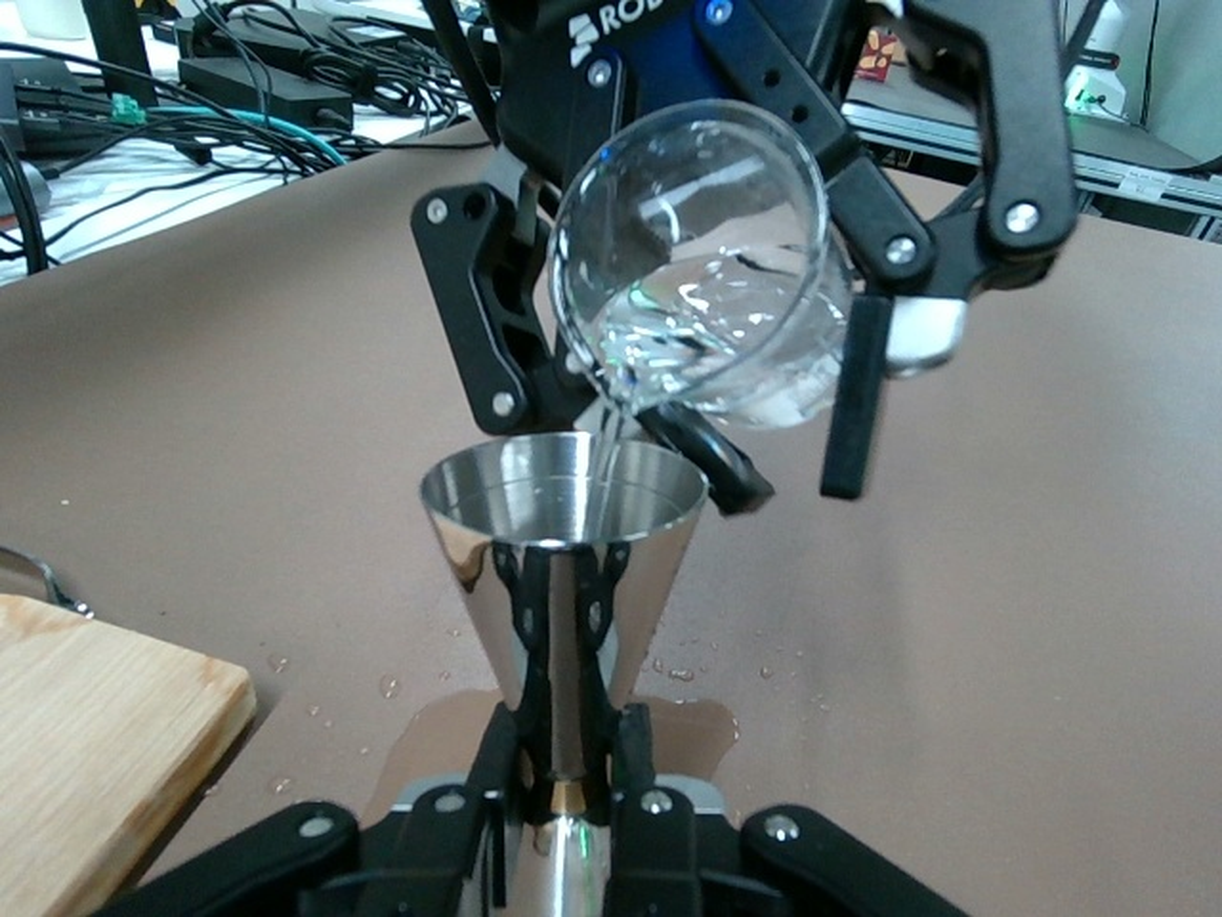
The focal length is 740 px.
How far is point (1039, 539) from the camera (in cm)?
36.4
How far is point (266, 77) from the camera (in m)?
0.765
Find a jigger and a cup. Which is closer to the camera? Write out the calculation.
Jigger: at (558, 612), depth ≈ 11.4 cm
Cup: at (701, 295), depth ≈ 15.3 cm
Compare the depths: 11.4 < 15.3
Closer to the camera: jigger
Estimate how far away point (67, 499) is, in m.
0.287
